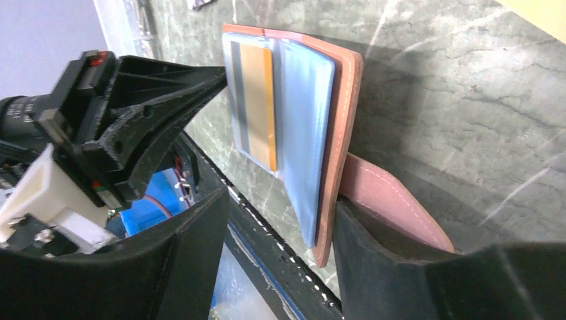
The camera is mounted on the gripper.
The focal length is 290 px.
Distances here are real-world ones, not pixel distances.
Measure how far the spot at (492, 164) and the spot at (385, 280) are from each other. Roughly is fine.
~64 mm
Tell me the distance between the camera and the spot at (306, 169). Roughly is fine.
~136 mm
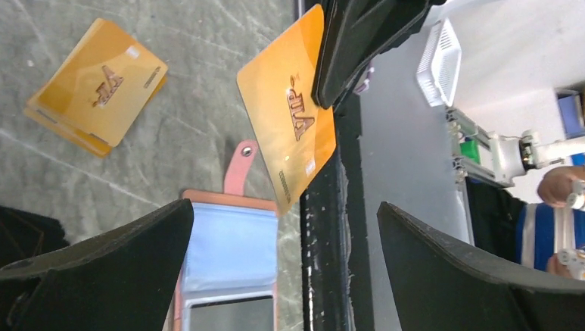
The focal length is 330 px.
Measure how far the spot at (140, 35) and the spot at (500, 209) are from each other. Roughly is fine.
~1058 mm
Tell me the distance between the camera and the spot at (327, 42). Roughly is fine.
~141 mm
